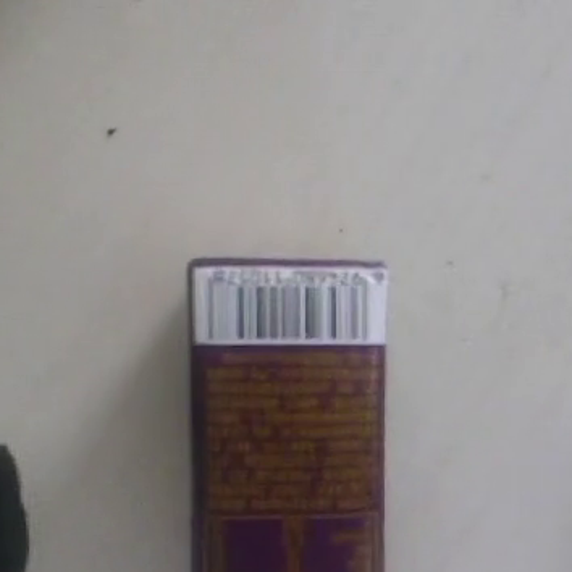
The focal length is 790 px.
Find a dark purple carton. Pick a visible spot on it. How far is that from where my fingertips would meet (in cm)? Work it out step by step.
Where the fingertips would meet: at (318, 563), depth ~ 12.0 cm
Dark purple carton: at (286, 332), depth ~ 12.2 cm
Forward = object depth - fingertip depth = 12.2 - 12.0 = 0.2 cm
Right of the fingertips ~ -0.5 cm
Down from the fingertips ~ -3.5 cm
Total distance = sqrt(forward**2 + right**2 + down**2) = sqrt(0.2**2 + (-0.5)**2 + (-3.5)**2) = 3.5 cm
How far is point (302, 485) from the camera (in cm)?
12.2
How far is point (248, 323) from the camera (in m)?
0.121
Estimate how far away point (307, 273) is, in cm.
12.0
